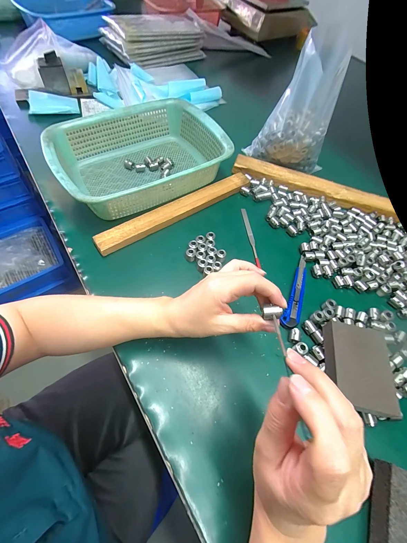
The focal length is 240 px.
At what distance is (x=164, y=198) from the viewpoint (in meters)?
0.426

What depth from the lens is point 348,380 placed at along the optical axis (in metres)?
0.273

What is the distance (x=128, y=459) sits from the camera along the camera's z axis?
35.3cm

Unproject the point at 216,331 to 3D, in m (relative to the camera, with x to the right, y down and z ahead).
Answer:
(0.013, 0.061, 0.244)

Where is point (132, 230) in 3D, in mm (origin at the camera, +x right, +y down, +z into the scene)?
(-116, -66, 390)

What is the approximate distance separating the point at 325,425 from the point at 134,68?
0.880 m

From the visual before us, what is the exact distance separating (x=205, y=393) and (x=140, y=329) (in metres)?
0.114

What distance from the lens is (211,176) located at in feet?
1.470

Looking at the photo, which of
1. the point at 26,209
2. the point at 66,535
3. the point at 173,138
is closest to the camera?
the point at 66,535

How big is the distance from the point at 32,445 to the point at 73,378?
174mm

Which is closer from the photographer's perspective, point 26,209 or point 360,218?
point 360,218

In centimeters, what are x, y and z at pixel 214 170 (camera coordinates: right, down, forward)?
(2.0, -18.1, 43.4)

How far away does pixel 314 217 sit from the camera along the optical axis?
1.463 ft

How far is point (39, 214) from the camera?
1041 millimetres

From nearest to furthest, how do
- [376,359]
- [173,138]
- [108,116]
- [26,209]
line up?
[376,359], [108,116], [173,138], [26,209]

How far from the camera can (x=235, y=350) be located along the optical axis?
0.322m

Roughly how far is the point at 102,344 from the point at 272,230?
335 millimetres

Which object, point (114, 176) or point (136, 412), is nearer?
point (136, 412)

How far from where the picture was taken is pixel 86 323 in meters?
0.274

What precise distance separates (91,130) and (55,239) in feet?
2.464

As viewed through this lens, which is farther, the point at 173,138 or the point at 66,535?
the point at 173,138

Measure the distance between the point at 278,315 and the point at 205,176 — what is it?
0.990 ft

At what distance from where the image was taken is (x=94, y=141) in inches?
18.39
